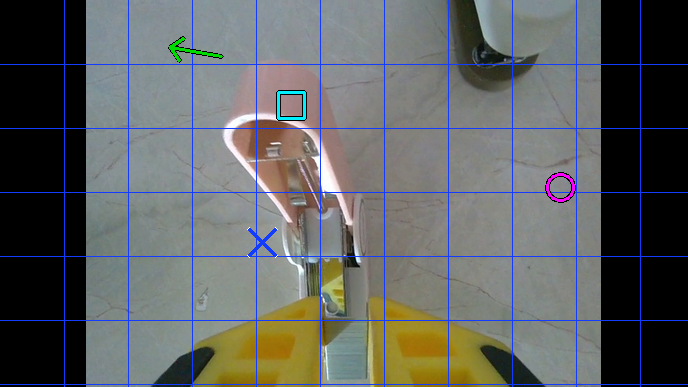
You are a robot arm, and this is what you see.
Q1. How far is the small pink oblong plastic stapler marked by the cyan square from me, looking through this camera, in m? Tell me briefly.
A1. Looks like 0.063 meters.

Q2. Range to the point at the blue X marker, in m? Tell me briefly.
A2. 0.138 meters, roughly.

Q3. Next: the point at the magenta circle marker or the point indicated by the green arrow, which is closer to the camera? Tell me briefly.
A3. Looks like the point at the magenta circle marker.

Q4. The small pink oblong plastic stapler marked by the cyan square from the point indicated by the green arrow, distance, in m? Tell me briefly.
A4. 0.122 meters

